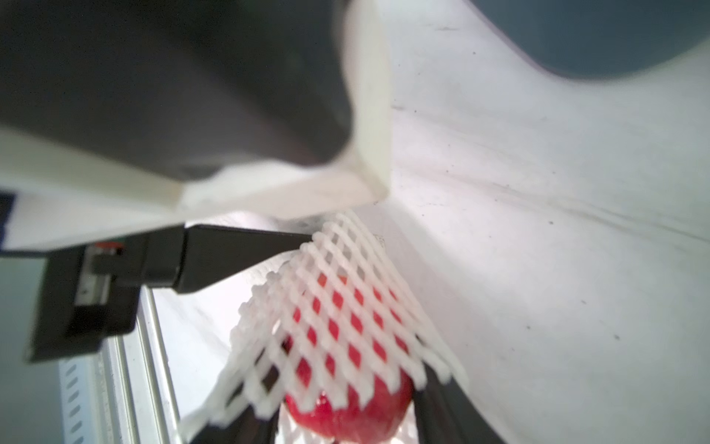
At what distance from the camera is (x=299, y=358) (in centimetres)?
7.7

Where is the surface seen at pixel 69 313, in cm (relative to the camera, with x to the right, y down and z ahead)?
(-7.1, 2.4, 6.3)

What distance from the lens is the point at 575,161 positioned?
4.52 inches

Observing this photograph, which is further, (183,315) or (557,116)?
(183,315)

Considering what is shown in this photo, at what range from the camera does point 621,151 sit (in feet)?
0.360

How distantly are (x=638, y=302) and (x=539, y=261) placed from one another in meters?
0.035

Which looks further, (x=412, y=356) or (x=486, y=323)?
(x=486, y=323)

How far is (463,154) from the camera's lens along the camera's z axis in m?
0.133

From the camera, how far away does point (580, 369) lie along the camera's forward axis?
104mm

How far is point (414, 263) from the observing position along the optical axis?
13.4 centimetres

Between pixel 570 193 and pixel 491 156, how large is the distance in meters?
0.037

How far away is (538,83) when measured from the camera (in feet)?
0.412

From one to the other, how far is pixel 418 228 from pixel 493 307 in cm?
5.0

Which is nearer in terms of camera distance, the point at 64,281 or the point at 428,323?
the point at 64,281

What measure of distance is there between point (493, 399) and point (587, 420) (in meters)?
0.033

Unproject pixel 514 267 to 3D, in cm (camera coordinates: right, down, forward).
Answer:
(7.9, 2.4, 11.8)

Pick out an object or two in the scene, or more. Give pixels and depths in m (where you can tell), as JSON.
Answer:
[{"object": "red apple", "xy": [346, 414], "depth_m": 0.076}, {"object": "white foam net", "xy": [338, 308]}]

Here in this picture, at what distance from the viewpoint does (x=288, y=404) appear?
0.263ft
